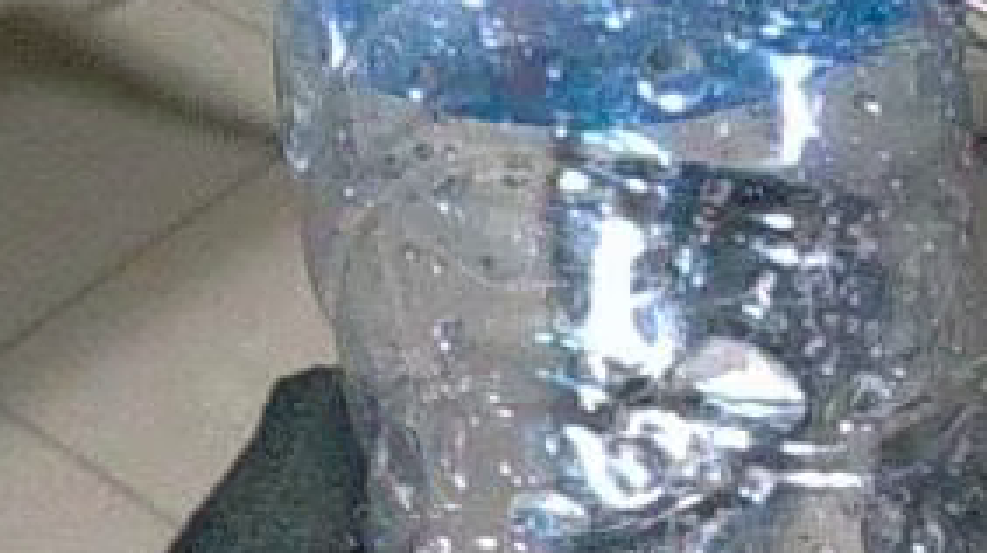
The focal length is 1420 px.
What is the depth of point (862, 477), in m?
0.081
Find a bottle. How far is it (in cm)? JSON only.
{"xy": [635, 281], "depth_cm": 8.2}
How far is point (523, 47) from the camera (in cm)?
8.3
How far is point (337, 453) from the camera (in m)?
0.089
